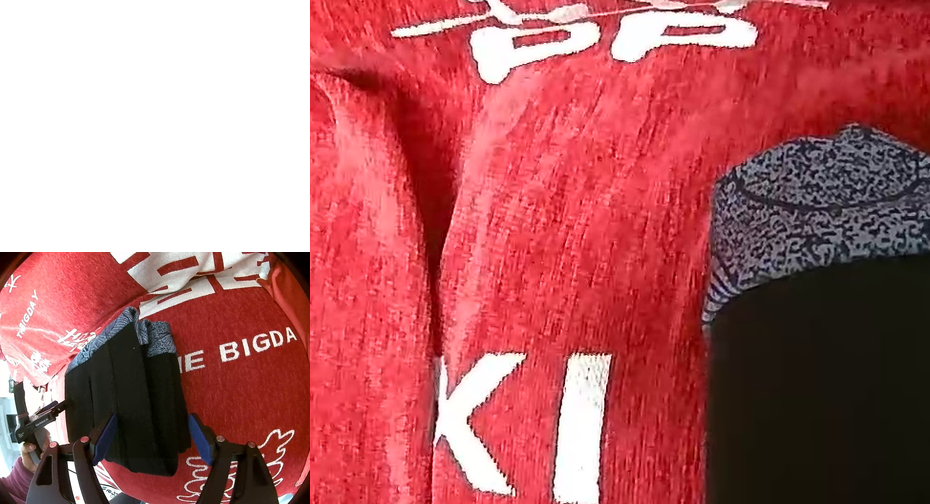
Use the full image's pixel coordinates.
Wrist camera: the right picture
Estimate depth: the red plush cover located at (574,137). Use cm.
23.4 cm, roughly.
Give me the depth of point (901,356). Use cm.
Estimated at 10.7 cm.
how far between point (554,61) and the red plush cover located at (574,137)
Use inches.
That's roughly 2.2 in.
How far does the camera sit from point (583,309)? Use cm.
Its depth is about 19.9 cm.
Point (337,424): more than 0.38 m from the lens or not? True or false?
False.
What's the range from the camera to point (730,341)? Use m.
Estimated at 0.128 m.
